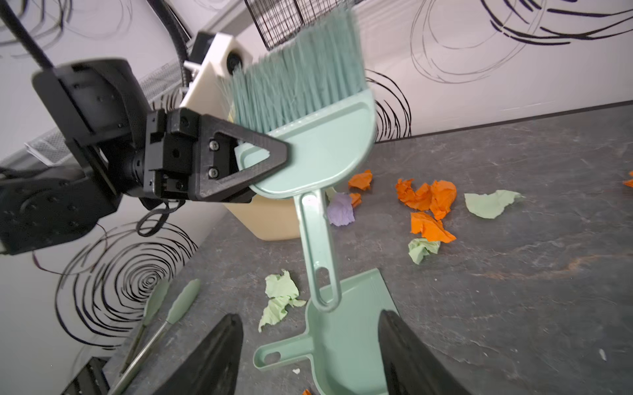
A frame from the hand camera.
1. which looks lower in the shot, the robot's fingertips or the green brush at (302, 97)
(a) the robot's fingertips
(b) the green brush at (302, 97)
(a) the robot's fingertips
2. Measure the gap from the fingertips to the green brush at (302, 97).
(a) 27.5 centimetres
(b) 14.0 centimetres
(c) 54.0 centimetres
(b) 14.0 centimetres
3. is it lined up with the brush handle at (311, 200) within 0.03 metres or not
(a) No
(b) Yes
(b) Yes
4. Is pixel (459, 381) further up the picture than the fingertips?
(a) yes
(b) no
(b) no
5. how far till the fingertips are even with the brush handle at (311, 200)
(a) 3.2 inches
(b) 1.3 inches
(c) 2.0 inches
(a) 3.2 inches
